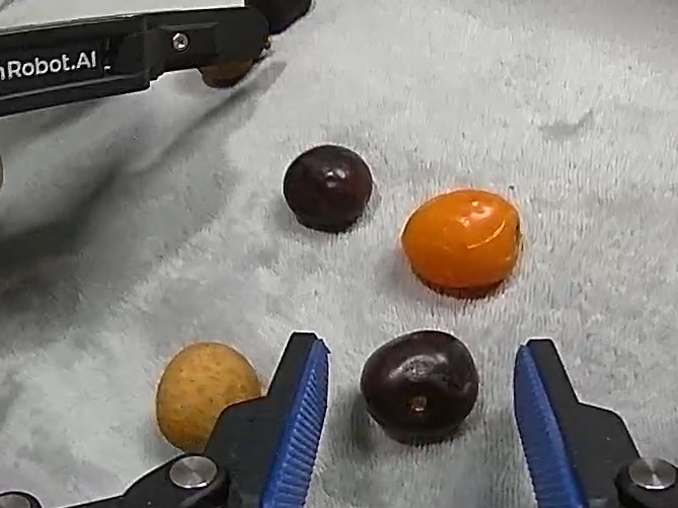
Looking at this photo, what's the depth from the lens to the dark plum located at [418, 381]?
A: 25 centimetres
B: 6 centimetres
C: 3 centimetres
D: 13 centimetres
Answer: D
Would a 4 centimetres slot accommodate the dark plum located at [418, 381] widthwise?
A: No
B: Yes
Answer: B
